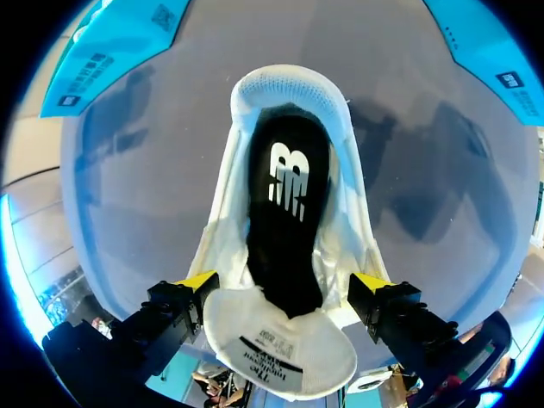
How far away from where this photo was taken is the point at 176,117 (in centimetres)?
17.5

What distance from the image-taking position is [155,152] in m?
0.189

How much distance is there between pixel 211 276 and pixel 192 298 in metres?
0.022

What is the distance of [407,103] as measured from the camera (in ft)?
0.435

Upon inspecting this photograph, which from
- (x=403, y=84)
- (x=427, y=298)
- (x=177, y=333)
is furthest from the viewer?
(x=427, y=298)

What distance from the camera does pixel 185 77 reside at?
0.529 feet

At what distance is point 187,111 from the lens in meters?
0.171

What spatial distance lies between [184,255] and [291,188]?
0.175 m

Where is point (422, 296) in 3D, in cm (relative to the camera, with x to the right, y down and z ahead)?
(23.2, 14.5, 18.3)

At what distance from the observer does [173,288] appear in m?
0.071

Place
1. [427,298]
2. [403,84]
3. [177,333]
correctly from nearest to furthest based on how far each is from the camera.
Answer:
1. [177,333]
2. [403,84]
3. [427,298]

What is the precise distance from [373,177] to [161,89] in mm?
275

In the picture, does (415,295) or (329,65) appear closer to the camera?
(415,295)

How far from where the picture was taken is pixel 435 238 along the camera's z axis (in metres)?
0.161

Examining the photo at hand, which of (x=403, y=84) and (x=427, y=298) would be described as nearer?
(x=403, y=84)

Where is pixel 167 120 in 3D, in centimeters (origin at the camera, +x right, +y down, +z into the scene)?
(-12.8, -10.2, 17.7)

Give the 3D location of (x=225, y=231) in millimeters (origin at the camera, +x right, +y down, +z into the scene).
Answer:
(-28, 17, 107)

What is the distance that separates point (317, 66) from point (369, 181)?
0.426 ft

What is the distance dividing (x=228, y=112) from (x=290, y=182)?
0.338 feet

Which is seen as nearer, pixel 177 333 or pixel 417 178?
pixel 177 333

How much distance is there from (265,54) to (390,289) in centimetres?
22.5

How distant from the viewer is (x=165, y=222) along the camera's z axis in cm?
21.0

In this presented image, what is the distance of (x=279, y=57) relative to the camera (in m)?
0.143
